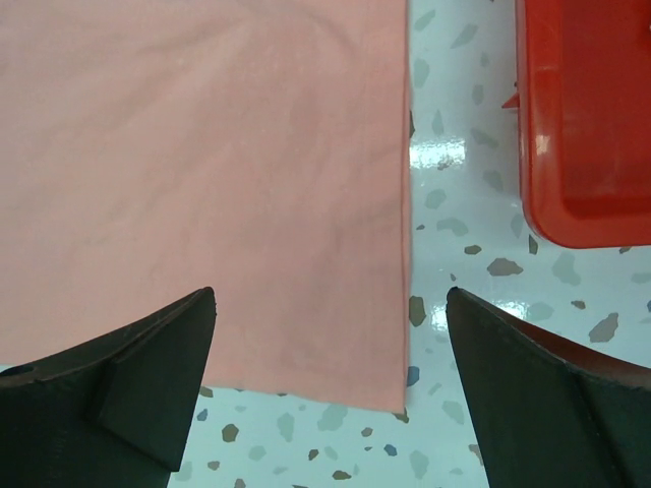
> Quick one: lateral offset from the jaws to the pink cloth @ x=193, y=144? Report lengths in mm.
The off-center distance of the pink cloth from the gripper centerline is 94 mm left.
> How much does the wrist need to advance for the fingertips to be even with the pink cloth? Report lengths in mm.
Only counting the approach direction, the pink cloth is forward of the fingertip plane by 147 mm.
